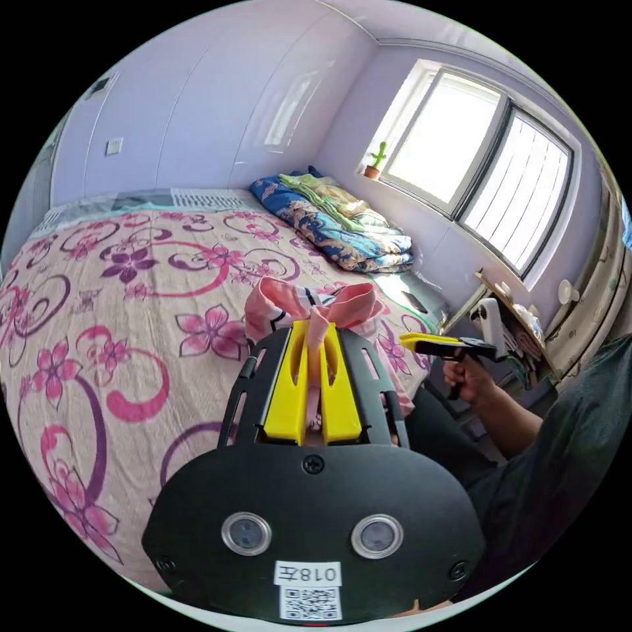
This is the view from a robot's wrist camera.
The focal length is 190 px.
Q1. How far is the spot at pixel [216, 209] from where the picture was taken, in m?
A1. 0.722 m.

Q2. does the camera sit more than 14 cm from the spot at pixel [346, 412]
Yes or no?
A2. no

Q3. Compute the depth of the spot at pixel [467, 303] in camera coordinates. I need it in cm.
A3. Its depth is about 77.7 cm.

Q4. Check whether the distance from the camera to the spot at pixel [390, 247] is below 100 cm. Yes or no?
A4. yes

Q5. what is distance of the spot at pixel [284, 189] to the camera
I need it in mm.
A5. Depth: 937 mm.

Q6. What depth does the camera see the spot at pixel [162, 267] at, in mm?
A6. I'd estimate 326 mm.

